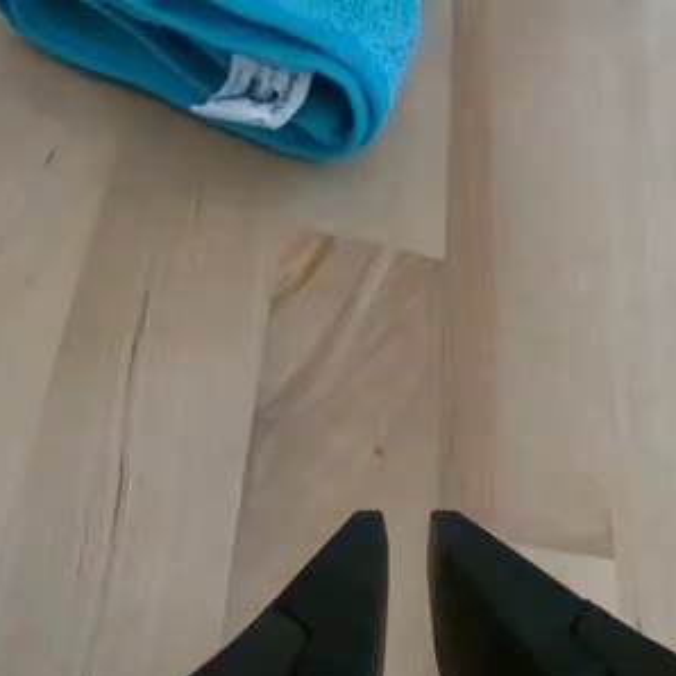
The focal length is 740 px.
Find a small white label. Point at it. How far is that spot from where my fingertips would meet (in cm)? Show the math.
Where the fingertips would meet: at (421, 538), depth: about 10.9 cm
Small white label: at (257, 100), depth: about 18.9 cm
Forward = object depth - fingertip depth = 18.9 - 10.9 = 8.0 cm
Right of the fingertips: about -3.4 cm
Down from the fingertips: about -9.9 cm
Straight-line distance = sqrt(forward^2 + right^2 + down^2) = sqrt(8.0^2 + (-3.4)^2 + (-9.9)^2) = 13.2 cm
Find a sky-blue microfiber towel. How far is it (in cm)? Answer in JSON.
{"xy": [284, 66], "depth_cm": 18.3}
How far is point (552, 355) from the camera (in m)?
0.202
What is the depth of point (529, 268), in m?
0.213
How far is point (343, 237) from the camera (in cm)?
20.1
